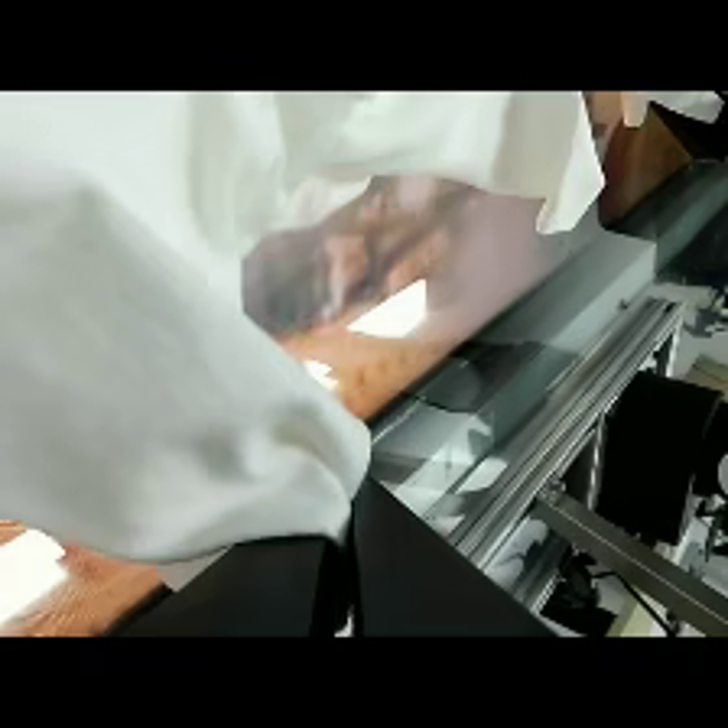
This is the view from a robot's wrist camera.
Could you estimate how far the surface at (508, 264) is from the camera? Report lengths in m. 0.475 m
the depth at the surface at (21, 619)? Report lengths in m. 0.226 m
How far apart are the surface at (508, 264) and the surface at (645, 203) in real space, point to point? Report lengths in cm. 28.3 cm
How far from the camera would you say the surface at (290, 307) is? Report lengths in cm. 30.3 cm
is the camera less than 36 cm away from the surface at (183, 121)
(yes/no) yes
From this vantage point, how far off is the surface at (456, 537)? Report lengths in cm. 48.3 cm
